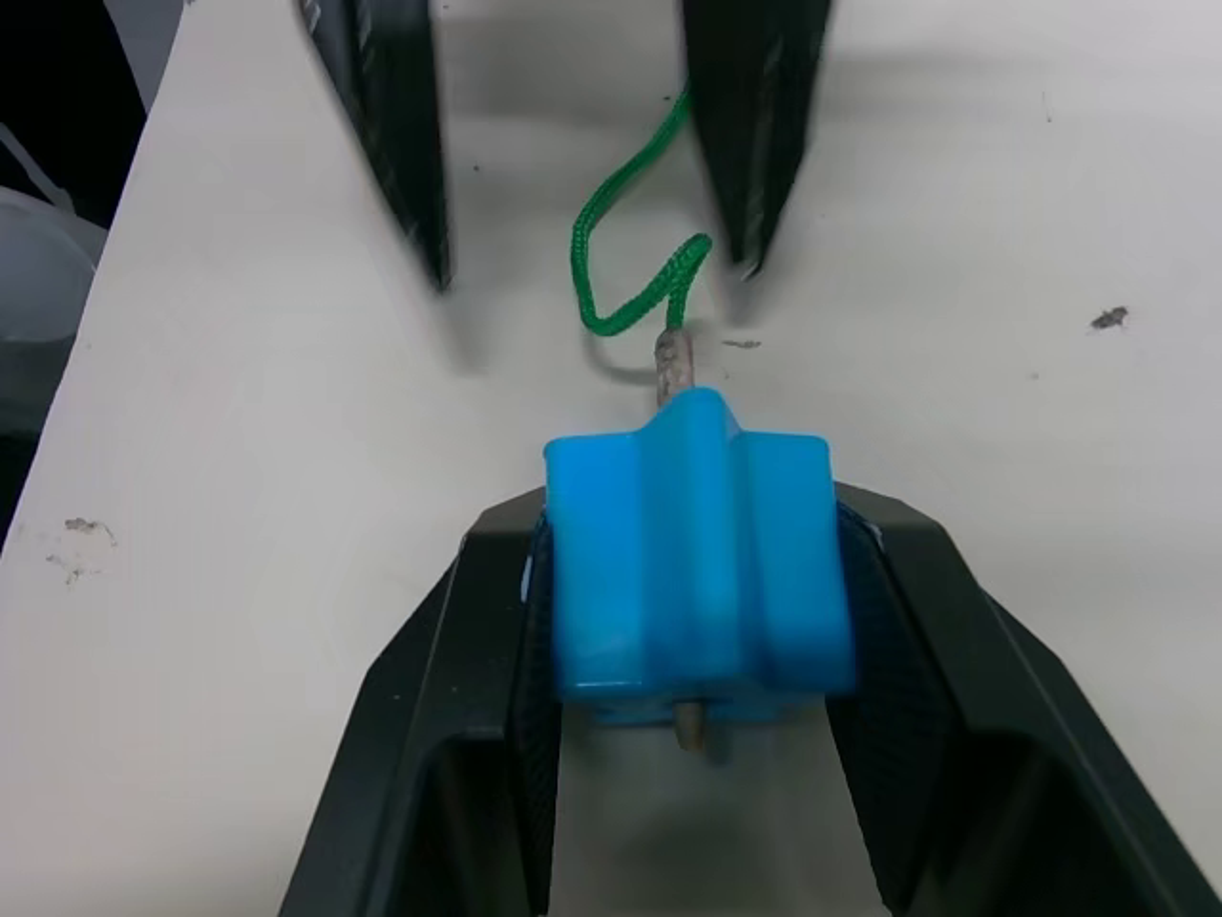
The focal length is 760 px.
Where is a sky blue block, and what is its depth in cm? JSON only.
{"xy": [692, 554], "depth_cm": 7.0}
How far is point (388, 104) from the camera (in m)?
0.088
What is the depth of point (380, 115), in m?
0.088
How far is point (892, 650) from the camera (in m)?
0.066
